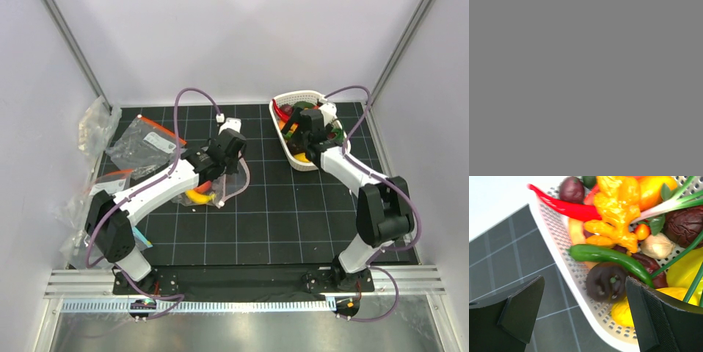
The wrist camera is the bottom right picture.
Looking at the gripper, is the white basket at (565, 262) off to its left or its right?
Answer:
Should be left.
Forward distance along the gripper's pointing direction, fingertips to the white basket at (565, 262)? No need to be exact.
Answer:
Something like 7 cm.
